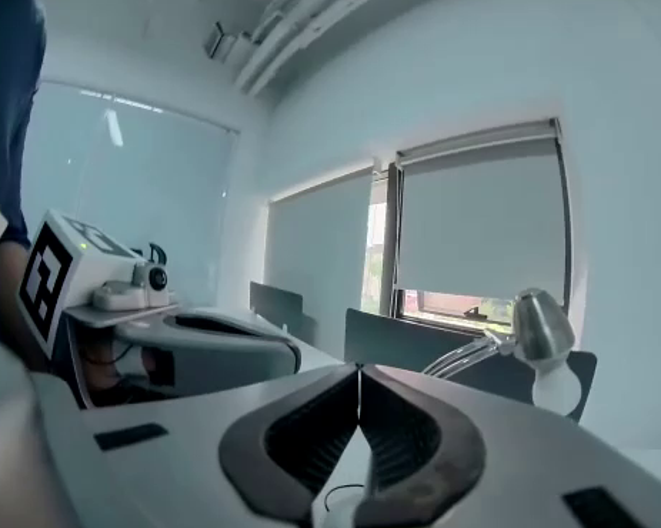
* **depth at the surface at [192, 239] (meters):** 1.73
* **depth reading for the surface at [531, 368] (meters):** 0.36
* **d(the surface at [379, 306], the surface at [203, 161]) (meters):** 1.89
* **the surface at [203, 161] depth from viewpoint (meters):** 1.72
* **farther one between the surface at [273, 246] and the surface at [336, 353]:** surface at [273, 246]
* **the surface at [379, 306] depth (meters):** 1.07
